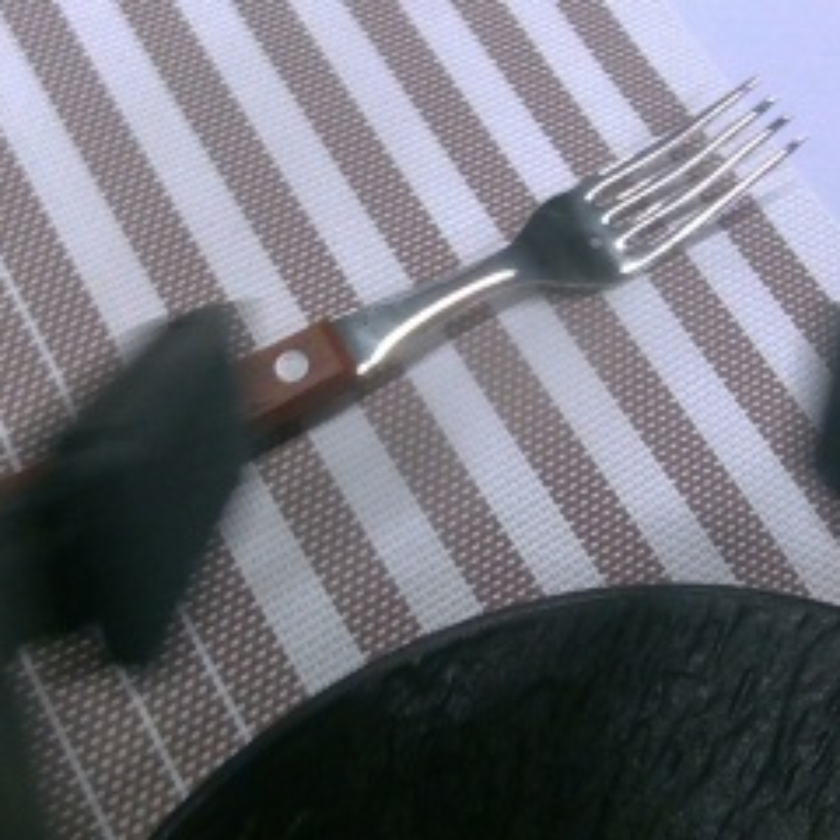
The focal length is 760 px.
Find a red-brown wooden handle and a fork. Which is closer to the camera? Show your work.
Red-brown wooden handle: at (299, 376), depth: about 13.5 cm
Fork: at (610, 229), depth: about 16.4 cm
Comparison: 13.5 < 16.4
Closer: red-brown wooden handle
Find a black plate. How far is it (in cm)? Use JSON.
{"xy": [659, 708], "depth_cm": 12.1}
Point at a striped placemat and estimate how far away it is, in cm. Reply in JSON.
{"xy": [43, 173], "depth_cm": 15.0}
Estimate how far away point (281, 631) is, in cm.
13.2
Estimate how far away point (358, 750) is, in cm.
11.3
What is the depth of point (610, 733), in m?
0.120
